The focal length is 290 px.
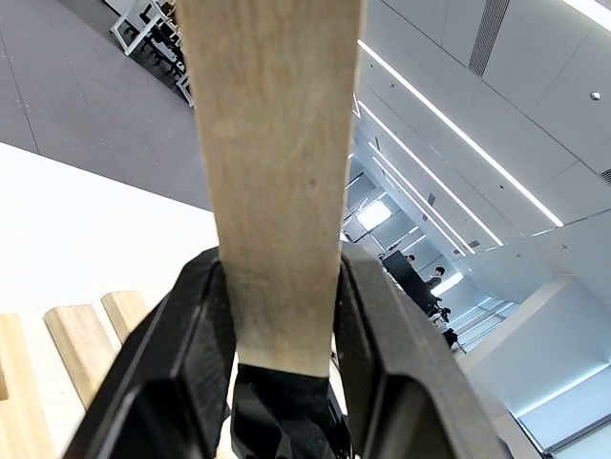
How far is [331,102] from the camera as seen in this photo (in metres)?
0.056

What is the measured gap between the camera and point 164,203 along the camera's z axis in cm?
56.8

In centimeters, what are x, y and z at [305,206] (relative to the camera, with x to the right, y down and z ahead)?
(0.1, -0.8, 6.4)

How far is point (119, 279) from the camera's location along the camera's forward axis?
0.353 m

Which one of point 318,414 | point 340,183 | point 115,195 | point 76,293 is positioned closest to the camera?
point 340,183

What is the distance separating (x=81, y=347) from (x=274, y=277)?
0.273 m

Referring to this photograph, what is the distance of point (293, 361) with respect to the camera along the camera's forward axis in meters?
0.088

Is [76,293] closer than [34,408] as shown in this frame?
No

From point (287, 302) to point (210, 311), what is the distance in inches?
0.78

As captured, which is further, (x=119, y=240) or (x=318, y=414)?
(x=119, y=240)

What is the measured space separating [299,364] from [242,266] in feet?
0.127

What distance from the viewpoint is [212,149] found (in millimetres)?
62

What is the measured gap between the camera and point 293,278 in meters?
0.071

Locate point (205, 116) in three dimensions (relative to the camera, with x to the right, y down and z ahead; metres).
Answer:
(-0.020, -0.026, 0.060)

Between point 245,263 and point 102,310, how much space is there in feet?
1.024

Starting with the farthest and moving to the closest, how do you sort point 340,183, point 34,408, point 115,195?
point 115,195 → point 34,408 → point 340,183

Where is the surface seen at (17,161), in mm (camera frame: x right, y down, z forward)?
(-340, -94, 340)

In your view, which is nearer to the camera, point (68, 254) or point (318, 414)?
point (318, 414)

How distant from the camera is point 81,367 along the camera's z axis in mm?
245

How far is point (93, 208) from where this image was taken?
15.52 inches

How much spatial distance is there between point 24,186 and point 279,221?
0.411m

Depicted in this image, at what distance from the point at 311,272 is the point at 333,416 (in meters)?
0.082

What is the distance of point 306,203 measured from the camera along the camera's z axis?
0.207 feet
